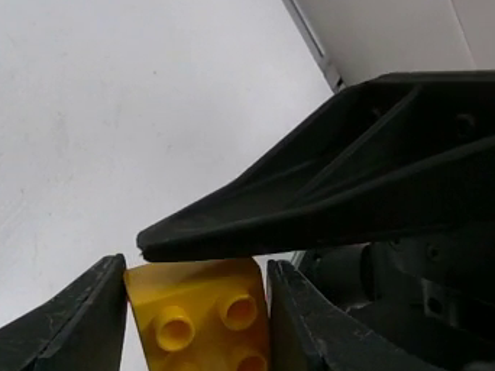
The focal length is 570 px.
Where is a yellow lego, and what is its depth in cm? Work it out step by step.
Location: (199, 339)
Edges: (142, 342), (267, 311)
Size in the image = √((267 - 142)² + (342 - 311)²) = 129 px
True size ≈ 3.0 cm
Distance from the camera = focal length · true size / size in the image = 570 · 3.0 / 129 = 13.3 cm
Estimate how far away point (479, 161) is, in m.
0.106
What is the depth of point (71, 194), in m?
0.394
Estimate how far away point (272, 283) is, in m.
0.135
